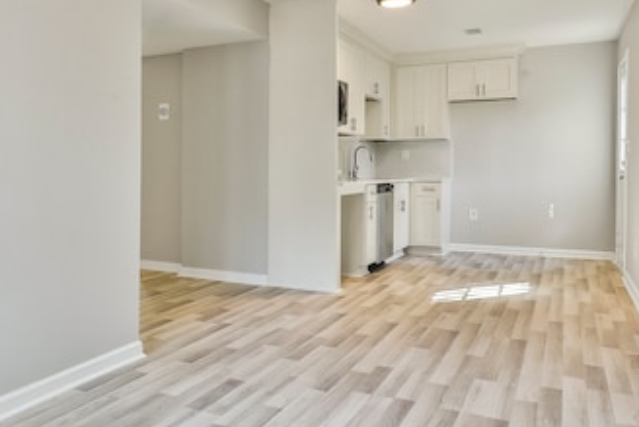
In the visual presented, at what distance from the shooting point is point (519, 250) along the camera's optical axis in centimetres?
732

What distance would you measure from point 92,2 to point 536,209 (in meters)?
5.95

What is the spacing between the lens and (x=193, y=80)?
5196mm

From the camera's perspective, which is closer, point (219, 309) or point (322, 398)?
point (322, 398)

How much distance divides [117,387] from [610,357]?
8.67ft

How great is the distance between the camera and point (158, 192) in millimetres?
5590

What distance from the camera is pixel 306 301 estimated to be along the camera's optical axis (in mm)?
4516

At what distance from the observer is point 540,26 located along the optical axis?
5991 mm

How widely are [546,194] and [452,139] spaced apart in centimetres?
125

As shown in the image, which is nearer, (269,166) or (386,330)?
(386,330)

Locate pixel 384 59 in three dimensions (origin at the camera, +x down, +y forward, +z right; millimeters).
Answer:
(-1883, 7016, 760)

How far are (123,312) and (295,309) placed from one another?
1574 millimetres

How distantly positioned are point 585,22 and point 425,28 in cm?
150

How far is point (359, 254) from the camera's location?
563cm

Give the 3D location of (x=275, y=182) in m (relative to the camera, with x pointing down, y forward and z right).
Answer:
(-0.27, 4.89, -0.40)

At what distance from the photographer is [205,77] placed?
5.13 metres

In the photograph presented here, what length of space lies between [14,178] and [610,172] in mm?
6437

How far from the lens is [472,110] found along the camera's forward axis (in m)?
7.42

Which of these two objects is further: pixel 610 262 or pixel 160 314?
pixel 610 262

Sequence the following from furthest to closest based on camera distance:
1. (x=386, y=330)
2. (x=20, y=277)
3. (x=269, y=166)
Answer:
(x=269, y=166) → (x=386, y=330) → (x=20, y=277)

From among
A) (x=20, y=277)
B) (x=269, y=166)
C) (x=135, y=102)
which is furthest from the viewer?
(x=269, y=166)

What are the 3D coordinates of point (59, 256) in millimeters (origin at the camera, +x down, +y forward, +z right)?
(197, 2500, -1197)

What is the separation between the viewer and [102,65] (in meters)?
2.69
